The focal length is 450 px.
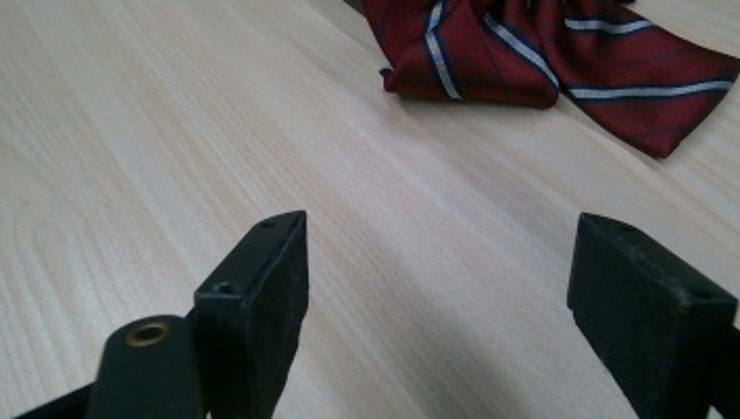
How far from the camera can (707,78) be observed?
0.16m

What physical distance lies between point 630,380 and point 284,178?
0.13 m

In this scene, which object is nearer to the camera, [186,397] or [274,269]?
[186,397]

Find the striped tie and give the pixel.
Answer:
(547, 44)

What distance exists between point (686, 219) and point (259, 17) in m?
0.20

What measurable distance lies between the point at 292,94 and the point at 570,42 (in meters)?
0.12

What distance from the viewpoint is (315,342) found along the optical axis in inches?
5.71

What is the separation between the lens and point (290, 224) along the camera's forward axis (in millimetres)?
92

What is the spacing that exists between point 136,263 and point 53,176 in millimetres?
59

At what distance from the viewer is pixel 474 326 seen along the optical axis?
5.57 inches

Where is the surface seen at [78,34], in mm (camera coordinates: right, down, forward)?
(-141, -85, 225)

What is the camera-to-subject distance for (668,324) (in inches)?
2.61

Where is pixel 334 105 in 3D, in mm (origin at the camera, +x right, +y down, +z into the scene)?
(-14, -43, 188)

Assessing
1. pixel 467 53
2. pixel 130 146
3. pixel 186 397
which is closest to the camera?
pixel 186 397

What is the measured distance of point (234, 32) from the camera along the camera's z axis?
21.5cm

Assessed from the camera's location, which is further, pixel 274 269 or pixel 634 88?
pixel 634 88

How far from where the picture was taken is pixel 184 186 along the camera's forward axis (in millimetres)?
178

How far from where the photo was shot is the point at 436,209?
161 mm
